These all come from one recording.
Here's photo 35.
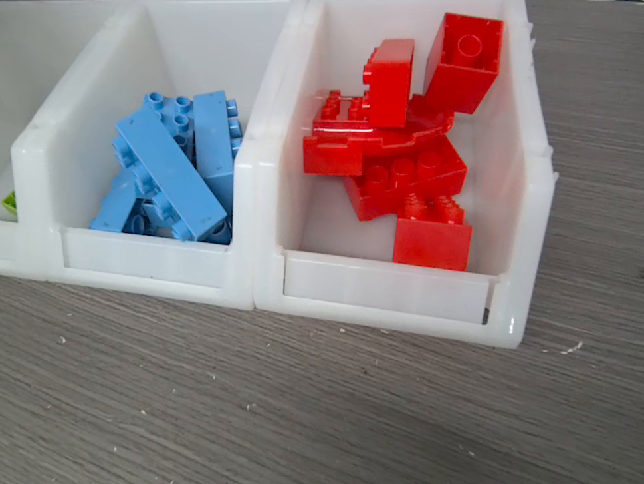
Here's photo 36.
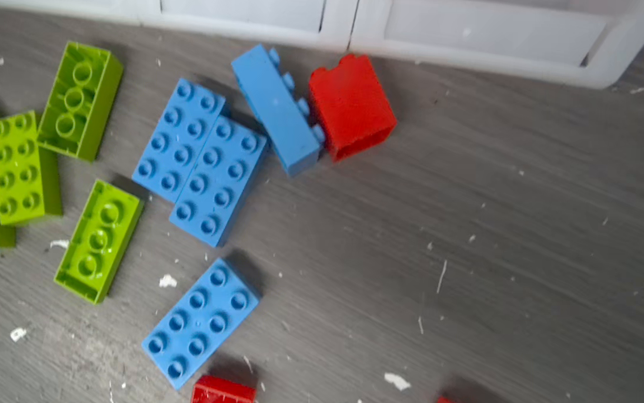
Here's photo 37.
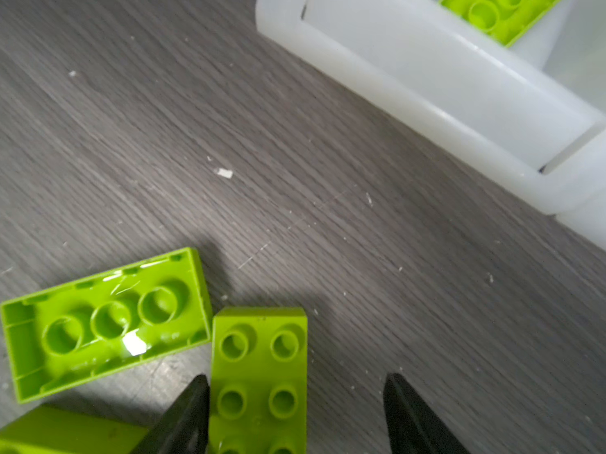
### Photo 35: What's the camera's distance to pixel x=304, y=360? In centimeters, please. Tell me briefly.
Somewhere near 22.8 centimeters.

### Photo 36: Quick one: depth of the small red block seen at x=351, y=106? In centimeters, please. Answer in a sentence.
It's about 20.9 centimeters away.

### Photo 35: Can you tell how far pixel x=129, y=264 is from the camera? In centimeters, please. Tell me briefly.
Estimated at 22.0 centimeters.

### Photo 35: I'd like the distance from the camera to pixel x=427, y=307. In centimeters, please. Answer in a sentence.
I'd say 20.0 centimeters.

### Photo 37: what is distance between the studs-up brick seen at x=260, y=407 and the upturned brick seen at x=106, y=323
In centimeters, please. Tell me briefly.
~6.1 centimeters

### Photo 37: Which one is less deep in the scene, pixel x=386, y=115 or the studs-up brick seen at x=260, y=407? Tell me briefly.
The studs-up brick seen at x=260, y=407, I think.

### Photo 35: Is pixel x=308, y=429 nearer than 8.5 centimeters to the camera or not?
no

